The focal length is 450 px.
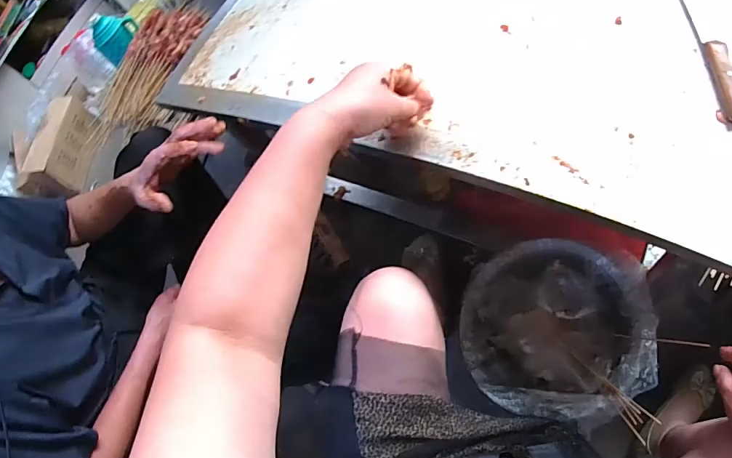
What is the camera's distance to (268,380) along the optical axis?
1.009 ft

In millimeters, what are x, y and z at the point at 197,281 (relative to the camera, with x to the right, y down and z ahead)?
(-123, 34, 304)

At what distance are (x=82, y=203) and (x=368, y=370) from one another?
1.815 feet

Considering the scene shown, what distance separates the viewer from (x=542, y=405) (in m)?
0.55

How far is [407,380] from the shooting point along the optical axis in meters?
0.45

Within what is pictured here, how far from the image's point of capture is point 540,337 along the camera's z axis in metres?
0.66

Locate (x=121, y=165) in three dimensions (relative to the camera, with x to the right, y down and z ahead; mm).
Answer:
(-432, -121, 693)

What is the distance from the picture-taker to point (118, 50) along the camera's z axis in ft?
4.77

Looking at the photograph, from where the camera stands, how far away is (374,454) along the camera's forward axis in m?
0.43

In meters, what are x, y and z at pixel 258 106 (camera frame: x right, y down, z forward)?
(-0.147, -0.163, 0.571)

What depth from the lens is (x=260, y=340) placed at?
1.022ft

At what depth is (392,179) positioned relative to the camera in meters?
1.08

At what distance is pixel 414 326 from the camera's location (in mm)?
473
